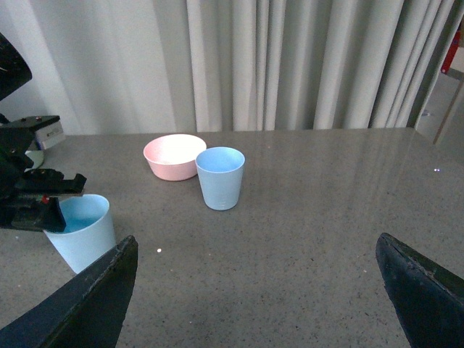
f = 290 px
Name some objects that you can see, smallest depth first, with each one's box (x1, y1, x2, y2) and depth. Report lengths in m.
pink bowl: [144, 134, 207, 181]; 0.607 m
white curtain: [0, 0, 464, 134]; 0.642 m

